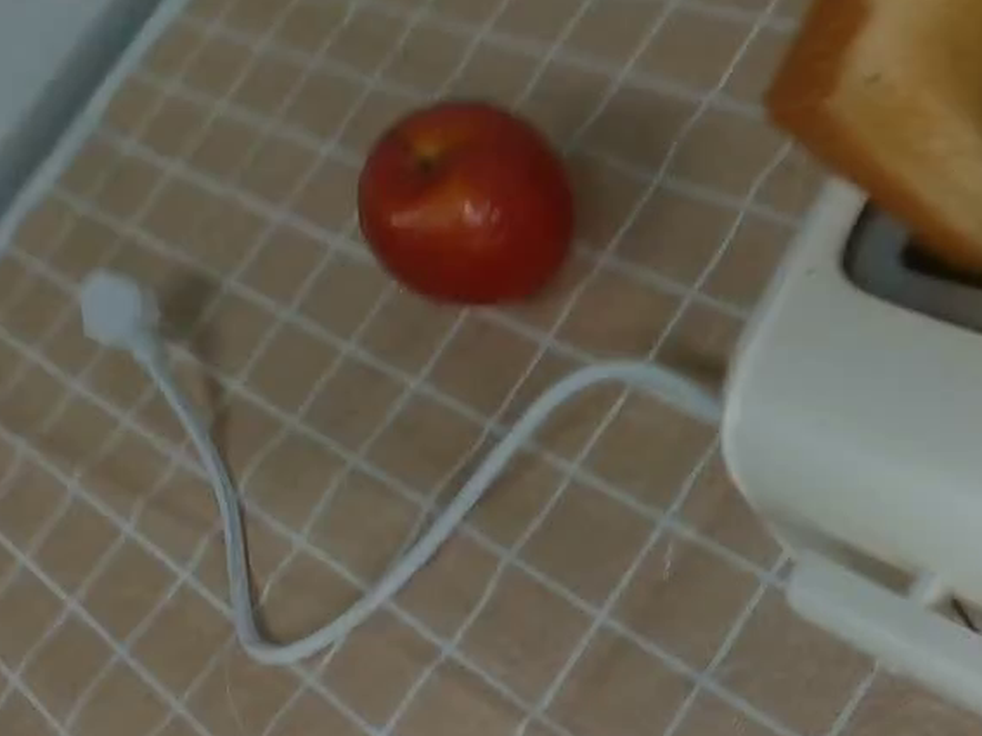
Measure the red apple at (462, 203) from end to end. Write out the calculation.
True size ≈ 8.0 cm
Opposite edges: (359, 203), (572, 203)
Size in pixels = 572 - 359 = 213 px
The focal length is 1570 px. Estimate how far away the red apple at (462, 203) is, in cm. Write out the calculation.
Depth = focal length * true size / size in pixels = 1570 * 8.0 / 213 = 59.0 cm
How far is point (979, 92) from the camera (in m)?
0.29
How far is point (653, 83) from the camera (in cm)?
63.9
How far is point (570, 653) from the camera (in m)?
0.53
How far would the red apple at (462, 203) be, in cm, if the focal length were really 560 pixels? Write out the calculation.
Depth = focal length * true size / size in pixels = 560 * 8.0 / 213 = 21.0 cm
